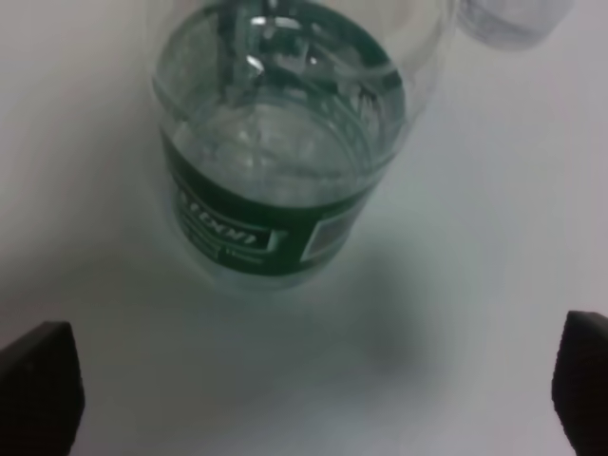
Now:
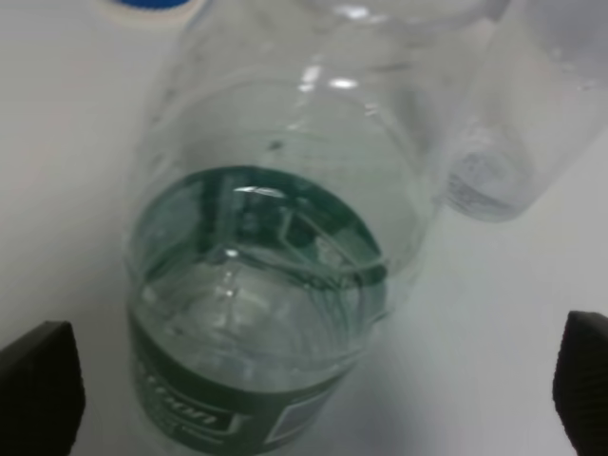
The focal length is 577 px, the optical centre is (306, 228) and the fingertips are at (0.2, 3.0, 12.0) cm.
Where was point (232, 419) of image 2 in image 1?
[270, 236]
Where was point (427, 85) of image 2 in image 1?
out of view
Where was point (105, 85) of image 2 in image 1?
out of view
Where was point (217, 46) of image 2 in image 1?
out of view
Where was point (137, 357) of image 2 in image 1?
[178, 188]
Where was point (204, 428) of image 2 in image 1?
[246, 249]
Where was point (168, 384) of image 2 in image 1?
[209, 208]
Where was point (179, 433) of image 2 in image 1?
[223, 257]
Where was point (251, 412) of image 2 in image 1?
[286, 228]
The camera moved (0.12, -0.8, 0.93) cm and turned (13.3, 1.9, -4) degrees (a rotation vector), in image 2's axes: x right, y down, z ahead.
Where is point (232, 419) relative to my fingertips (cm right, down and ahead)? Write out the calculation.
In image 1: (270, 236)
Lens distortion: small
With the camera's turn undone = (270, 236) rotated by (-13.3, -1.9, 4) degrees = (244, 370)
Parallax in y = 370 − 419 = -49 px
Pixels from centre = 370 − 228 = 142 px
Depth = (focal length × move down − pixels from centre × move ahead) ÷ parallax = (577 × (-0.8) − 142 × 0.93) ÷ (-49) = (-461.6 − 132.06) ÷ (-49) = -593.66 ÷ (-49) = 12.1 cm
Right of the camera = (x − centre x) × depth ÷ focal length = (232 − 306) × 12.1 ÷ 577 = -1.6 cm
Down from the camera = (y − centre y) × depth ÷ focal length = (419 − 228) × 12.1 ÷ 577 = 4.0 cm
From the fingertips = (right, down, depth) − fingertips = (-1.6, 4.0, 12.1) − (0.2, 3.0, 12.0) = (-1.8, 1.0, 0.1) cm
Between the fingers? yes
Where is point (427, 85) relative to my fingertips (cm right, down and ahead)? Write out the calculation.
In image 1: out of view, so can't triangulate
Estimated depth ≈ 31.5 cm
Right of the camera = (x − centre x) × depth ÷ focal length = (427 − 306) × 31.5 ÷ 577 = 6.6 cm
Down from the camera = (y − centre y) × depth ÷ focal length = (85 − 228) × 31.5 ÷ 577 = -7.8 cm
From the fingertips = (right, down, depth) − fingertips = (6.6, -7.8, 31.5) − (0.2, 3.0, 12.0) = (6.4, -10.8, 19.5) cm
Between the fingers? no
